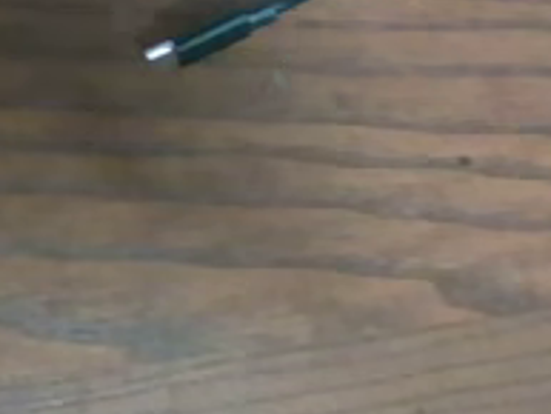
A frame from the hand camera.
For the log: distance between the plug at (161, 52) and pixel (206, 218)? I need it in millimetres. Just about 40 millimetres.
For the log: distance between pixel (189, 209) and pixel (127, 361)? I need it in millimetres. Just about 38 millimetres.
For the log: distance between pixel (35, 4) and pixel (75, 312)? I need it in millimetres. Just about 72 millimetres.
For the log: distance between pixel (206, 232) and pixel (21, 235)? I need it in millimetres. Just about 43 millimetres.
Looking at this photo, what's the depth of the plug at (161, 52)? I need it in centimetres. Looks like 21.7 centimetres.
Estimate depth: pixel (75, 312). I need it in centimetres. I'd estimate 20.5 centimetres.
